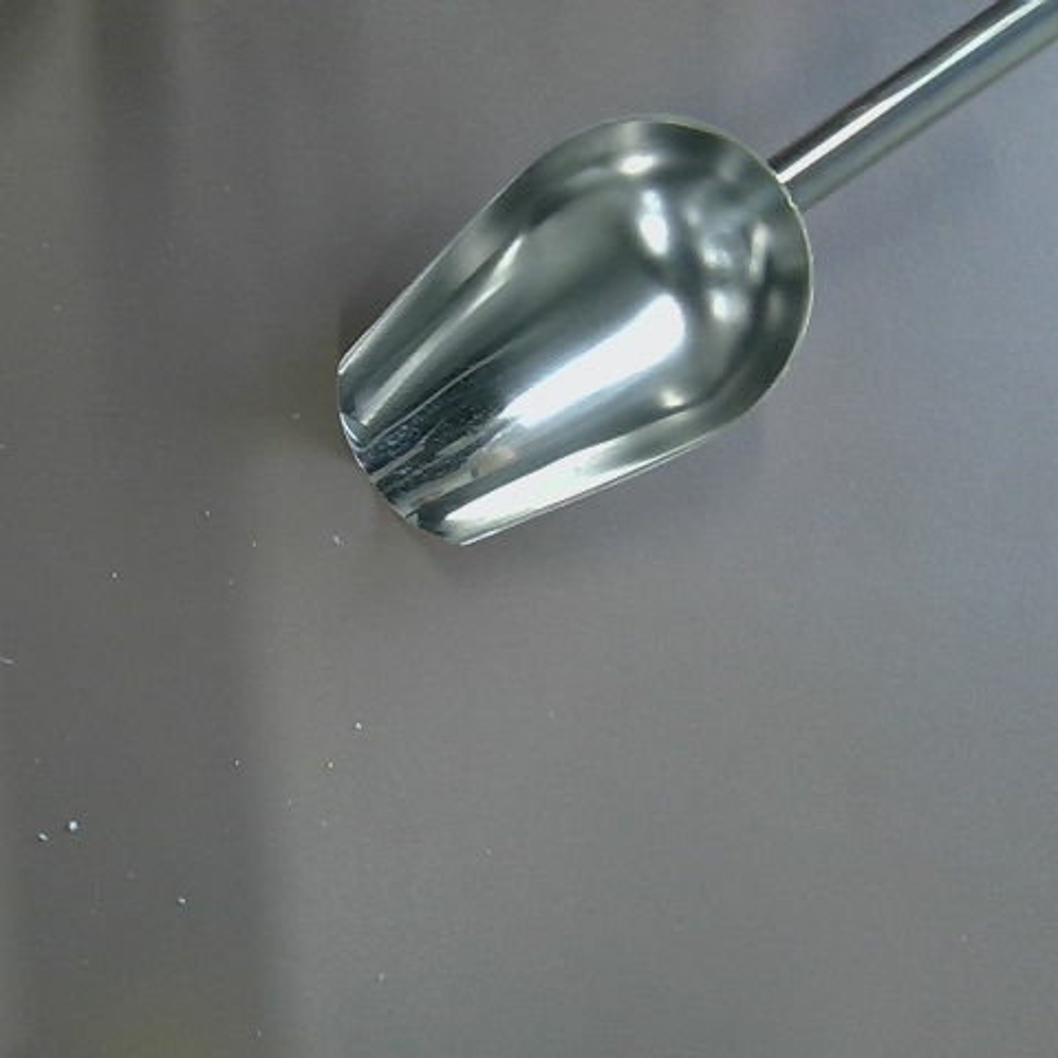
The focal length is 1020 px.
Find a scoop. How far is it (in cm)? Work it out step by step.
Location: (616, 309)
Opposite edges: (619, 121), (805, 321)
Size in the image = sqrt((805 - 619)^2 + (321 - 121)^2) = 273 px
Physical size: about 8.0 cm
Distance from the camera = focal length * physical size / size in the image = 1020 * 8.0 / 273 = 29.9 cm
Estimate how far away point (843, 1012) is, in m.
0.345
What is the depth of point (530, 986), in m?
0.345
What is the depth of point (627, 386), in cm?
31.1
